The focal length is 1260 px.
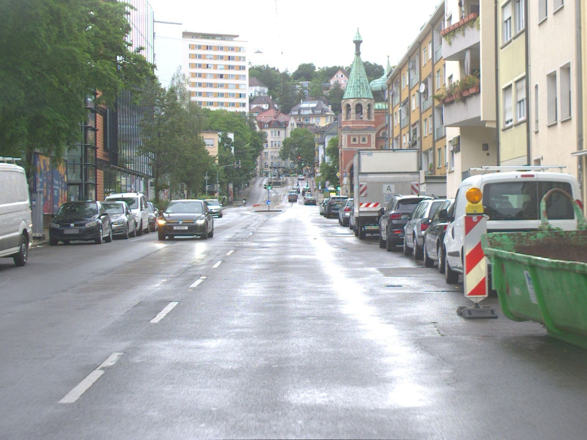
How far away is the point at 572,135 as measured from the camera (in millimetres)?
34287

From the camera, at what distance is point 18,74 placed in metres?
41.4

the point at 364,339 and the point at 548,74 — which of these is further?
the point at 548,74

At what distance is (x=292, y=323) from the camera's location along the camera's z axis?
46.9ft

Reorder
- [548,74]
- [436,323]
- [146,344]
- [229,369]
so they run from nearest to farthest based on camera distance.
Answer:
1. [229,369]
2. [146,344]
3. [436,323]
4. [548,74]

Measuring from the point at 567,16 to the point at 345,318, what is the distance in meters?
22.0

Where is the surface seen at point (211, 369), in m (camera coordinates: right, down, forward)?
(-0.69, 1.25, 10.58)

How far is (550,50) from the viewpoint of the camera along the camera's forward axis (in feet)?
122

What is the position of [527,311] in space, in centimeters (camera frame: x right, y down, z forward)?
(255, 99, 1367)

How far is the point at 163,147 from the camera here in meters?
74.7

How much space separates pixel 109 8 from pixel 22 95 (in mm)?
12959

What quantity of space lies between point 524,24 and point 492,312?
2810 cm

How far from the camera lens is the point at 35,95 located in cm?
4148

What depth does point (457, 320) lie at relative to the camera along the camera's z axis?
48.8 ft

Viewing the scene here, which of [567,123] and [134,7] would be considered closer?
[567,123]

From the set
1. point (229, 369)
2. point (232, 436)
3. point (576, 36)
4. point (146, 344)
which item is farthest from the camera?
point (576, 36)

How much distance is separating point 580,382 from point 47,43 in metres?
33.2

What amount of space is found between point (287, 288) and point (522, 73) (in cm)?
2508

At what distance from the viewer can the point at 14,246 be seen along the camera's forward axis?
87.3 feet

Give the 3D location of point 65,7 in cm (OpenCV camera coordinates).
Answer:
(-792, -732, 4369)

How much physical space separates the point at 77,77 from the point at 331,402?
37.0 m

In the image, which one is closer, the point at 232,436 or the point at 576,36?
the point at 232,436

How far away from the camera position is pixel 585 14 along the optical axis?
107ft
